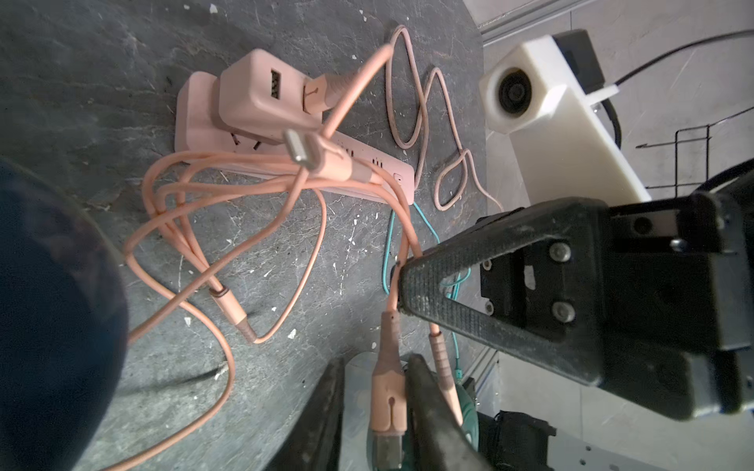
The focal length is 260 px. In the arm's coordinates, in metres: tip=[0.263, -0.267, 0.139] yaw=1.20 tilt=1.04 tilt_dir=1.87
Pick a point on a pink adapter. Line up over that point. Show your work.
Pink adapter: pixel (236, 112)
Where the gripper would land: (222, 322)
Error right in the image ≈ -0.024 m (measured in the arm's xy plane; from this camera angle, the point appears right of the landing spot)
Error up in the image ≈ 0.103 m
Image right, in the arm's axes = (cos(yaw), sin(yaw)) = (cos(1.20), sin(1.20)) = (0.362, 0.932)
Image up, in the arm's axes = (-sin(yaw), cos(yaw)) = (-0.932, 0.362)
Move = error right * image right + error up * image up = -0.024 * (0.362, 0.932) + 0.103 * (-0.932, 0.362) = (-0.105, 0.015) m
Target = tip + move = (0.263, -0.267) + (-0.105, 0.015) = (0.158, -0.252) m
Length of the move = sqrt((-0.105)^2 + 0.015^2) = 0.106 m
Lined up to begin with (within 0.02 m)? 0.106 >= 0.02, so no
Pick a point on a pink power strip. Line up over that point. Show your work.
Pink power strip: pixel (202, 133)
Where the gripper would land: (222, 322)
Error right in the image ≈ -0.027 m
Error up in the image ≈ 0.100 m
Image right, in the arm's axes = (cos(yaw), sin(yaw)) = (cos(1.20), sin(1.20)) = (0.362, 0.932)
Image up, in the arm's axes = (-sin(yaw), cos(yaw)) = (-0.932, 0.362)
Move = error right * image right + error up * image up = -0.027 * (0.362, 0.932) + 0.100 * (-0.932, 0.362) = (-0.103, 0.011) m
Target = tip + move = (0.263, -0.267) + (-0.103, 0.011) = (0.160, -0.256) m
Length of the move = sqrt((-0.103)^2 + 0.011^2) = 0.104 m
Lined up to begin with (within 0.02 m)? 0.104 >= 0.02, so no
